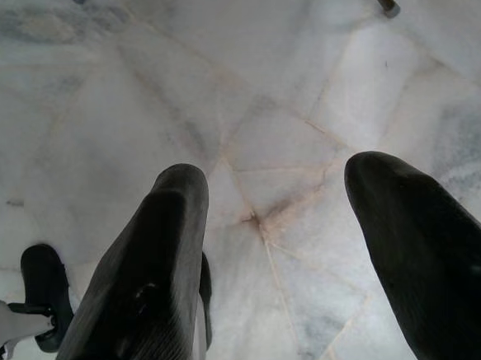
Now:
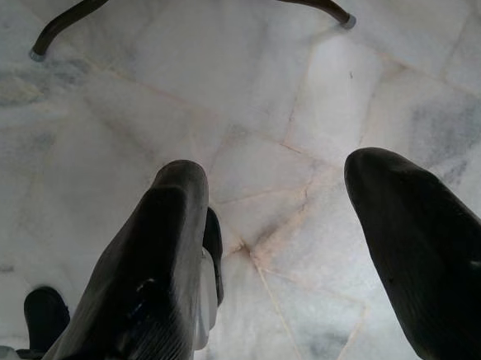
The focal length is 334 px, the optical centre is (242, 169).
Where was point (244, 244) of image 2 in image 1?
[255, 215]
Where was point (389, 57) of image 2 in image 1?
[427, 52]
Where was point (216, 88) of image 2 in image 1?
[250, 57]
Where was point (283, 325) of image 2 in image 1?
[281, 302]
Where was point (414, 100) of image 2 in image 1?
[446, 99]
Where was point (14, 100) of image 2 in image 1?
[48, 38]
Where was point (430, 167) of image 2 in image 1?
[452, 168]
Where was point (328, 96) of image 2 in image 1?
[360, 82]
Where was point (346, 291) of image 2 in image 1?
[350, 277]
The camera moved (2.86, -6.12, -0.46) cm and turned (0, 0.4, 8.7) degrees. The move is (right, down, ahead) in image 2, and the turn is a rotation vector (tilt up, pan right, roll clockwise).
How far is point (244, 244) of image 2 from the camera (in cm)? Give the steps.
Same point in image 1: (255, 215)
Lens distortion: small
Without the rotation = (255, 215) rotated by (0, -0.4, -8.7) degrees = (259, 213)
Disparity in y = 213 - 244 = -31 px
Pixels from centre = 213 - 169 = 44 px
Depth = (focal length * move down - pixels from centre * move ahead) / disparity = (334 * (-6.12) - 44 * (-0.46)) / (-31) = (-2044.08 - (-20.24)) / (-31) = -2023.84 / (-31) = 65.3 cm
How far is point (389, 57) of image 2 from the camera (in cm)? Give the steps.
Same point in image 1: (427, 52)
Lens distortion: small
Without the rotation = (427, 52) rotated by (0, -0.4, -8.7) degrees = (404, 26)
Disparity in y = 26 - 57 = -31 px
Pixels from centre = 26 - 169 = -143 px
Depth = (focal length * move down - pixels from centre * move ahead) / disparity = (334 * (-6.12) - (-143) * (-0.46)) / (-31) = (-2044.08 - 65.78) / (-31) = -2109.86 / (-31) = 68.1 cm
